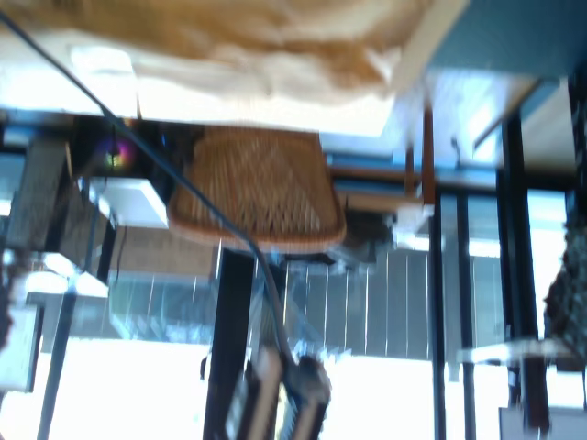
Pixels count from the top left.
How far is the point at (383, 42) from where the picture was taken, in m? Answer: 0.45m
How far is the woven chair seat near (258, 196) from where the picture was taken, in m? Answer: 1.49m
How far is the point at (116, 275) from where the picture was taken, in m? Answer: 2.36m
How far is the point at (332, 264) from where the picture was taken, in m? Answer: 2.15m
How far is the point at (156, 357) from where the picture was taken, in m? Answer: 2.92m
How far is the point at (127, 206) from where the picture was taken, in m? Answer: 1.90m
